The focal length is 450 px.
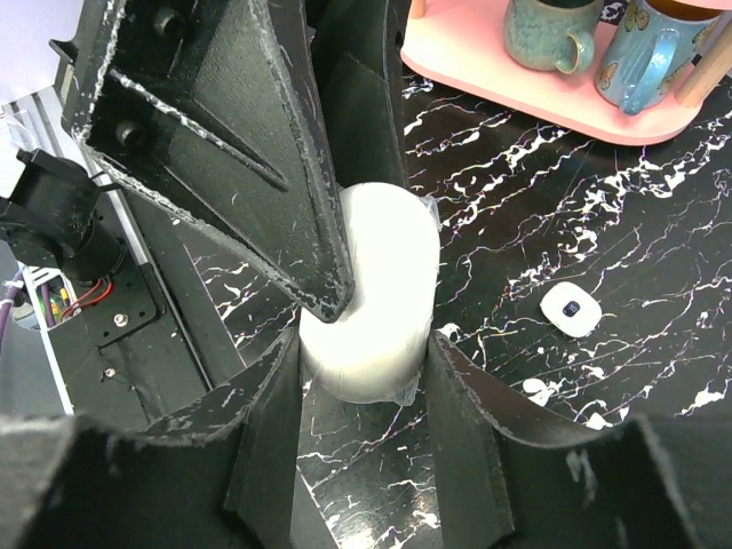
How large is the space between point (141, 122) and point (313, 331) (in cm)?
7.4

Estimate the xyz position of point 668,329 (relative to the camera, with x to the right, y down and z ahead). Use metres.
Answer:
(0.298, 0.051, 0.444)

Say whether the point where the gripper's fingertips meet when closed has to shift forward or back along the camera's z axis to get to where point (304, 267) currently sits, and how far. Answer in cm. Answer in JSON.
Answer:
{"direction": "back", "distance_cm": 3.5}

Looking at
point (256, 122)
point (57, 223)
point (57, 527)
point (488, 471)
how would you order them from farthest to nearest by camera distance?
point (57, 223)
point (256, 122)
point (488, 471)
point (57, 527)

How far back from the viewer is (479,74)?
55.6 centimetres

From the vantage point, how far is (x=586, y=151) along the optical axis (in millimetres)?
537

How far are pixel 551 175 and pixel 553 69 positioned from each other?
0.437 ft

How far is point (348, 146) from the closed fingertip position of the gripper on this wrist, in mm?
65

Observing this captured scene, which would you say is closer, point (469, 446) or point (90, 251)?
point (469, 446)

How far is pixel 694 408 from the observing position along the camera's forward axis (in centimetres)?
41.3

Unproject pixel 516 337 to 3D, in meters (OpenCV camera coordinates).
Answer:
(0.146, 0.059, 0.448)

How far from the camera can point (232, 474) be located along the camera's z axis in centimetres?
7.2

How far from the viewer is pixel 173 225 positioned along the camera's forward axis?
521 millimetres

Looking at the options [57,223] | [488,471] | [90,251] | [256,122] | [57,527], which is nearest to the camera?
[57,527]

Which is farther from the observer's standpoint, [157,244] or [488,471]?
[157,244]

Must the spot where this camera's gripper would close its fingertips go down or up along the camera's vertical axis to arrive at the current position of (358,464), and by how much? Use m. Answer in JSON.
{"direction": "down", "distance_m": 0.150}

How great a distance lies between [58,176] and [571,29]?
0.532m

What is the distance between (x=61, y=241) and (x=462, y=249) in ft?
1.262

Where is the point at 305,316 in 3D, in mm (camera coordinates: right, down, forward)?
(-19, 11, 133)

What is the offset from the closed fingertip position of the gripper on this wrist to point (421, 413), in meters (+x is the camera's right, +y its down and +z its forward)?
(0.050, 0.107, 0.273)

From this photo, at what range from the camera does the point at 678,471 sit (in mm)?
33

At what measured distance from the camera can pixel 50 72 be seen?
60.6cm

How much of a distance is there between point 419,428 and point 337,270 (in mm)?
341

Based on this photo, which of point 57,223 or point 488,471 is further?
point 57,223

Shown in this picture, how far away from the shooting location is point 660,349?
0.437 meters

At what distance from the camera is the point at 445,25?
0.594m
